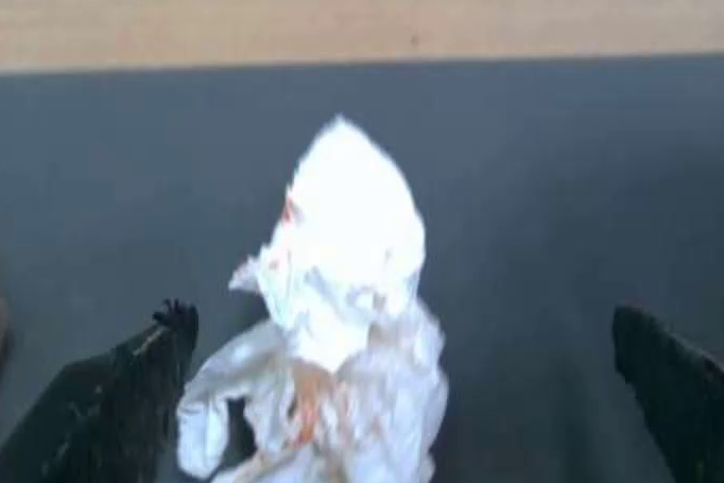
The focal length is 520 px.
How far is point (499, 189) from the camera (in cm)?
18.1
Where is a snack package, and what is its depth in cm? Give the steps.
Location: (340, 382)
Edge pixels: (187, 386), (446, 380)
Apparent size = √((446 − 187)² + (386 − 380)²) = 259 px
Physical size ≈ 5.8 cm
Depth = focal length × physical size / apparent size = 520 × 5.8 / 259 = 11.6 cm
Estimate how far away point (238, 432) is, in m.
0.118
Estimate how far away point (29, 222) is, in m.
0.157
